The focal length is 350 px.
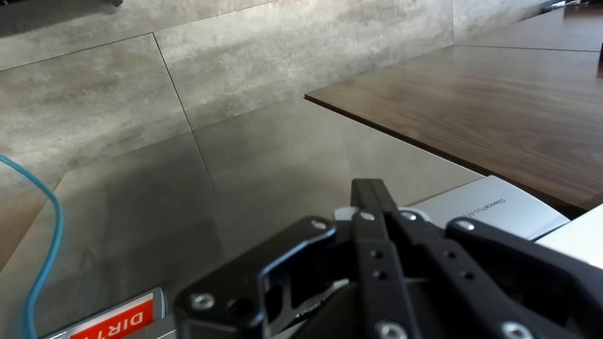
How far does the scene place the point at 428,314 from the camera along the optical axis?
0.083 meters

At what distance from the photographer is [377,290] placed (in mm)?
80

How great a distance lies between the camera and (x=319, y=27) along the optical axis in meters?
1.058

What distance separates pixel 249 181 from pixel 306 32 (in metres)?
0.695

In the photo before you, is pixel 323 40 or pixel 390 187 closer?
pixel 390 187

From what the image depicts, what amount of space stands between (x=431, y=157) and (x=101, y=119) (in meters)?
0.845

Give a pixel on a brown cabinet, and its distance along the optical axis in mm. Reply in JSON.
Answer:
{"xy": [494, 103], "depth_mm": 568}

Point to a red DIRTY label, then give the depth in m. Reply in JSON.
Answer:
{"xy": [118, 323], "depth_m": 0.288}

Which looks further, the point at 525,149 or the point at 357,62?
the point at 357,62

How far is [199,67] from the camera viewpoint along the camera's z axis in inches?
37.85

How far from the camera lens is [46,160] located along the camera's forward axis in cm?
88.6

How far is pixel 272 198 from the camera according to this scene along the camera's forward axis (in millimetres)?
448

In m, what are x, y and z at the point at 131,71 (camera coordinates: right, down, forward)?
(-0.450, -0.258, 0.898)

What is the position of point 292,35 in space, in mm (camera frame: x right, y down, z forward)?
(-35, -407, 1034)

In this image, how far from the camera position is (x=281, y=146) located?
0.611 meters

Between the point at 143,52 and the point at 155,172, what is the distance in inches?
16.25

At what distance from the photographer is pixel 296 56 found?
106.0 cm

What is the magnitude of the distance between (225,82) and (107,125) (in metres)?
0.337

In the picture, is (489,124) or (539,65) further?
(539,65)
